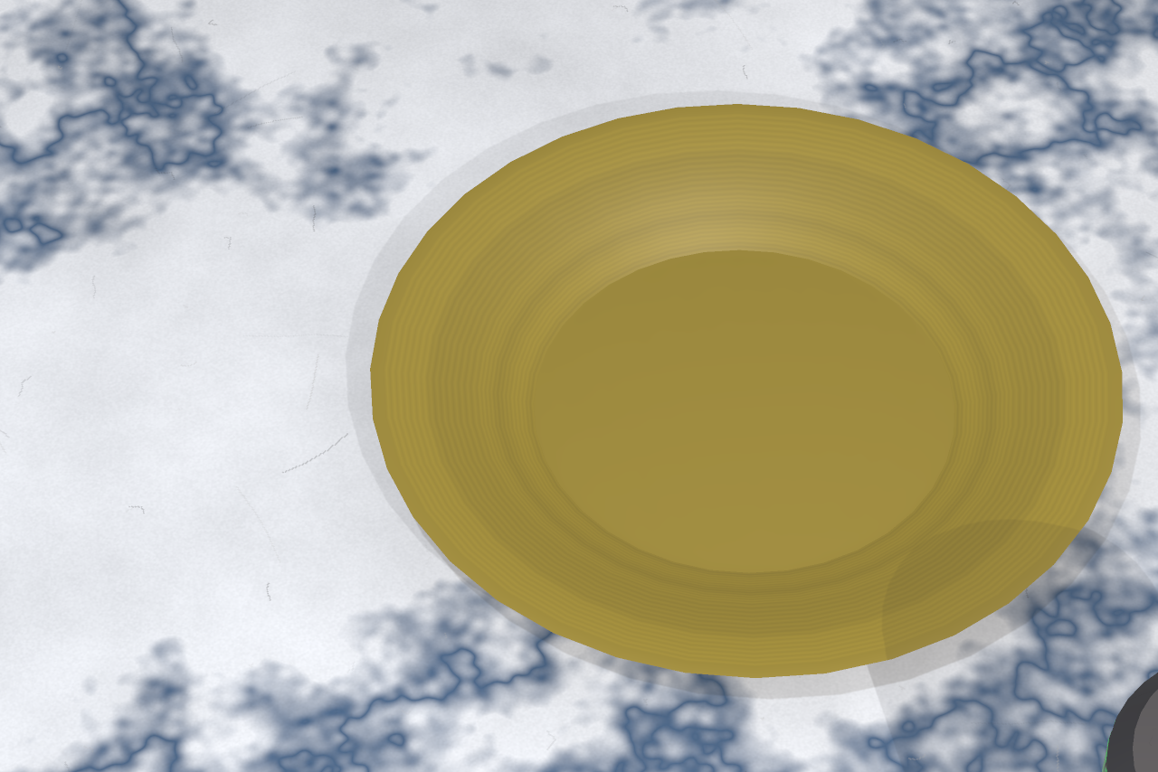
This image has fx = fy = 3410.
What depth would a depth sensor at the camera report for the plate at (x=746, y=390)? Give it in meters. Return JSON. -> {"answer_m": 0.814}
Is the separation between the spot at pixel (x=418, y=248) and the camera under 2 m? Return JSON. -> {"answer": true}
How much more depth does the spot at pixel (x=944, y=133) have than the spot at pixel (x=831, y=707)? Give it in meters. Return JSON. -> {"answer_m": 0.115}
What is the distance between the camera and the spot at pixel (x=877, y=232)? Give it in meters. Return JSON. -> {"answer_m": 0.840}
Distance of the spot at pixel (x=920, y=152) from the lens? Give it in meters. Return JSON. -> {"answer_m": 0.848}
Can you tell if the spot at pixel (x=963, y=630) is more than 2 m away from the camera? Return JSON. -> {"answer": false}
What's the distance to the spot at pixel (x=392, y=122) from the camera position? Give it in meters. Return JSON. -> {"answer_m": 0.878}
